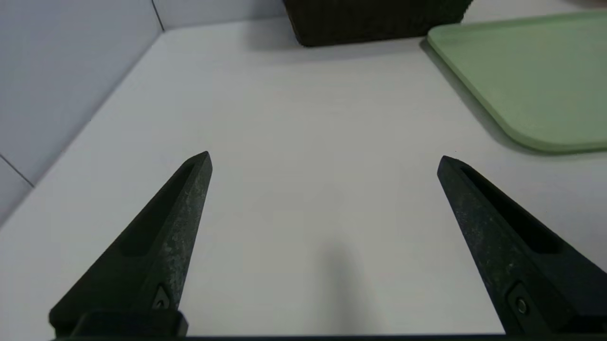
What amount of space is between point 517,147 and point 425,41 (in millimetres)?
238

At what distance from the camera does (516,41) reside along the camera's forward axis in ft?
1.291

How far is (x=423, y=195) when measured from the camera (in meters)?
0.231

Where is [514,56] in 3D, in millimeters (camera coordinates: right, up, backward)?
(257, 141, -367)

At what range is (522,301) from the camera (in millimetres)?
76

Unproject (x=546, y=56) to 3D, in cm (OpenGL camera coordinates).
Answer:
(28.9, 13.8, -35.9)

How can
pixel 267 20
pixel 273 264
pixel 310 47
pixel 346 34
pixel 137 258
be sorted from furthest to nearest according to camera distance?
1. pixel 267 20
2. pixel 310 47
3. pixel 346 34
4. pixel 273 264
5. pixel 137 258

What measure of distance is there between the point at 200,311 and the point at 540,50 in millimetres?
462

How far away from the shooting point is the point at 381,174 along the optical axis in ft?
0.824

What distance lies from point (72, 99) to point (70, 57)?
4.9 centimetres

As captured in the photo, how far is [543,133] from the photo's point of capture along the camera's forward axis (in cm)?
26.3

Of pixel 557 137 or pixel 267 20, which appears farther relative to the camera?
pixel 267 20

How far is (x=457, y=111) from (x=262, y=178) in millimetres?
203

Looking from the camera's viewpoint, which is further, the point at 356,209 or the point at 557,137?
the point at 557,137

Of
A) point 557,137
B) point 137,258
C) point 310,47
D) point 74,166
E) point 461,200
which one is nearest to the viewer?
point 137,258

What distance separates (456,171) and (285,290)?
0.416ft

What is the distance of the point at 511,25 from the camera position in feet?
1.384

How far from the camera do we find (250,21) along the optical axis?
58.1cm

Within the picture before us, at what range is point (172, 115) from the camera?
36.0 centimetres

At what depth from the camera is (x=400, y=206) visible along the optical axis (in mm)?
225

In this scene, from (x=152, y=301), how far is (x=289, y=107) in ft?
0.959

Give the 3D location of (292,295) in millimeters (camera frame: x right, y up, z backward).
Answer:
(-6, -75, -186)

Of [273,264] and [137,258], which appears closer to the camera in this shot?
[137,258]
